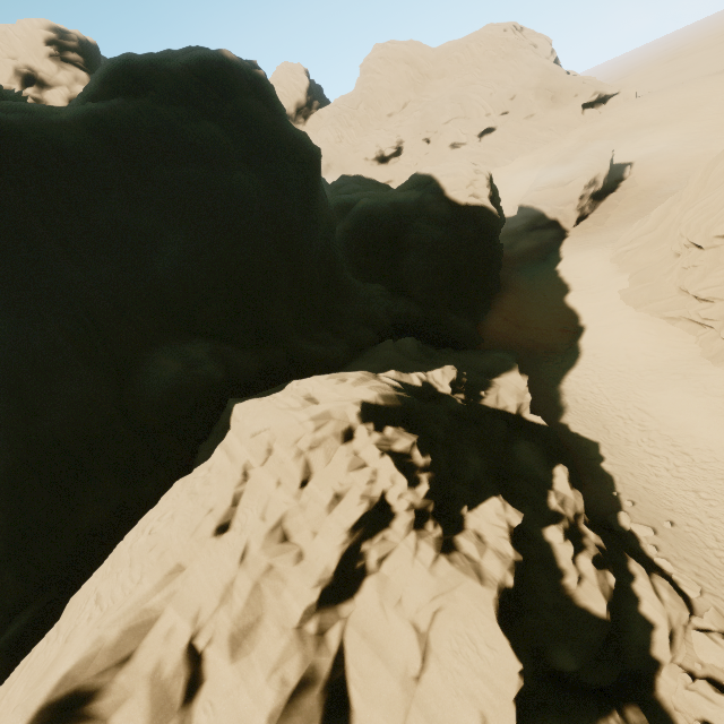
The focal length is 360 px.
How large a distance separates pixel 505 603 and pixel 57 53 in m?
112

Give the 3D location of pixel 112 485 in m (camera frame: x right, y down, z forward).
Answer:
(-10.16, 5.05, 14.75)

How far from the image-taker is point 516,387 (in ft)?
67.6

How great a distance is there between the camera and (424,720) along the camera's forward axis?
297 inches

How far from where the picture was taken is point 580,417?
2080cm

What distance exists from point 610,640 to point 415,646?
6.29m

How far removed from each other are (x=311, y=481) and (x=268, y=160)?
64.2ft

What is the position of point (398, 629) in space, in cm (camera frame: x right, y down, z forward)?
(88, 637, 862)

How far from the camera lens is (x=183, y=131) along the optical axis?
787 inches

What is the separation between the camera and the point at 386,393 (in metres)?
12.2

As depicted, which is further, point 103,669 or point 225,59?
point 225,59

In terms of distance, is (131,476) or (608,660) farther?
(131,476)

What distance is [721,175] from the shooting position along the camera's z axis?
19406 mm

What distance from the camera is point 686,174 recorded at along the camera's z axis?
35.2 metres

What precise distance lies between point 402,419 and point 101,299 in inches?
668

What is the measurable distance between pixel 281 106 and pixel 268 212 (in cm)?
884

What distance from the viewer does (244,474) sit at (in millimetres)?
10719

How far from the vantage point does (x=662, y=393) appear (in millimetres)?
19891

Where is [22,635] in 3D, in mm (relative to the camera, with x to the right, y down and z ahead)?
(-11335, 9109, 12070)

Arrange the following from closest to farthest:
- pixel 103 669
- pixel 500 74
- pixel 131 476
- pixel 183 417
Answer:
pixel 103 669
pixel 131 476
pixel 183 417
pixel 500 74

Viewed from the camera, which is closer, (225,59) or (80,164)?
(80,164)

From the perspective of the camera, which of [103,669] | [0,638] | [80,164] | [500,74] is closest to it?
[103,669]

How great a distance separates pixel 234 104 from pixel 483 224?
64.6 ft
